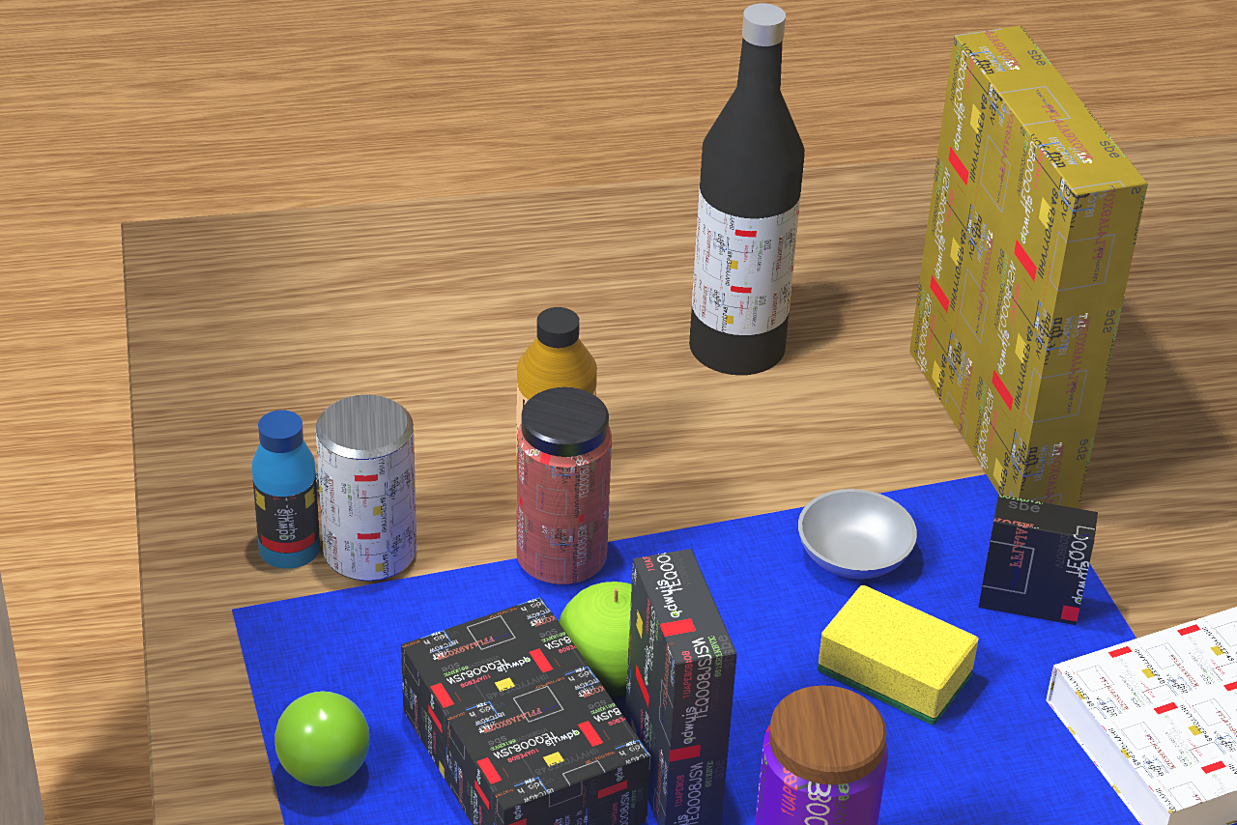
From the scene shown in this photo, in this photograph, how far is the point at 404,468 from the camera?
1664 millimetres

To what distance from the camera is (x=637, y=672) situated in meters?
1.549

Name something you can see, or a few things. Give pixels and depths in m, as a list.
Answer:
- jar (822, 760): 1.408 m

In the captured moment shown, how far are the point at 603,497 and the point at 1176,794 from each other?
42.8 cm

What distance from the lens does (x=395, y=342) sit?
192.3 cm

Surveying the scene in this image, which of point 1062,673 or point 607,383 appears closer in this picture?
point 1062,673

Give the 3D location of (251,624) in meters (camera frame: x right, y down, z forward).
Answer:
(-0.252, 0.145, 1.683)

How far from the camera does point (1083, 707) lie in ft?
5.284

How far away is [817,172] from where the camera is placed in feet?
6.954

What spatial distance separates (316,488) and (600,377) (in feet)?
0.938

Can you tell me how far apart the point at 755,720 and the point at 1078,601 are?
0.246 metres

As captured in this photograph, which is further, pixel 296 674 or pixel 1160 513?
pixel 1160 513

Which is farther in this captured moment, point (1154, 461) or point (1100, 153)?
point (1154, 461)

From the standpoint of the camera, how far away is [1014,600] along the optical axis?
1.706 meters

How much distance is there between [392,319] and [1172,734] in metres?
0.705

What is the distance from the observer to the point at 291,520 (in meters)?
1.698

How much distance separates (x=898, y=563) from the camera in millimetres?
1715

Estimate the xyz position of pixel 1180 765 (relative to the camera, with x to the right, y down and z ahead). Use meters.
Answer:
(0.359, 0.225, 1.566)
